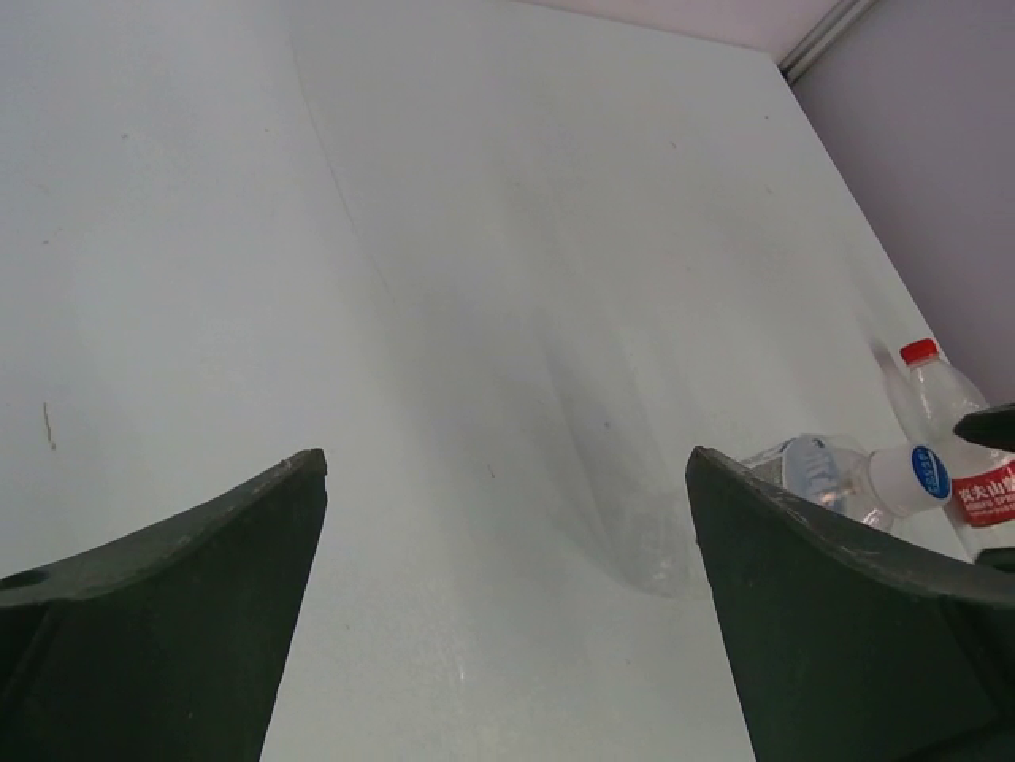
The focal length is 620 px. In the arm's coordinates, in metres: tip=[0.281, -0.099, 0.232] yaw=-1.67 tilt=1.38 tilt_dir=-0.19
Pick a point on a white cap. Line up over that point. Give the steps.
White cap: at (907, 475)
Where the gripper would land: (335, 598)
Gap right in the image: about 0.219 m
Gap up in the image: about 0.039 m
Image right, in the arm's axes = (cos(yaw), sin(yaw)) = (cos(-1.67), sin(-1.67)) = (-0.099, -0.995)
Image up, in the arm's axes = (-sin(yaw), cos(yaw)) = (0.995, -0.099)
Move = gap right * image right + gap up * image up = 0.219 * (-0.099, -0.995) + 0.039 * (0.995, -0.099) = (0.017, -0.222) m
New position = tip + move = (0.281, -0.099) + (0.017, -0.222) = (0.298, -0.321) m
Distance to move = sqrt(0.017^2 + (-0.222)^2) = 0.223 m
Lined up to begin with (within 0.02 m)? 0.223 >= 0.02, so no
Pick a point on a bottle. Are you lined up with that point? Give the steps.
Bottle: at (879, 488)
Where the gripper would land: (335, 598)
Gap right in the image: about 0.217 m
Gap up in the image: about 0.037 m
Image right, in the arm's axes = (cos(yaw), sin(yaw)) = (cos(-1.67), sin(-1.67)) = (-0.099, -0.995)
Image up, in the arm's axes = (-sin(yaw), cos(yaw)) = (0.995, -0.099)
Move = gap right * image right + gap up * image up = 0.217 * (-0.099, -0.995) + 0.037 * (0.995, -0.099) = (0.015, -0.220) m
New position = tip + move = (0.281, -0.099) + (0.015, -0.220) = (0.296, -0.319) m
Distance to move = sqrt(0.015^2 + (-0.220)^2) = 0.221 m
Lined up (within 0.02 m)? 0.221 >= 0.02, so no
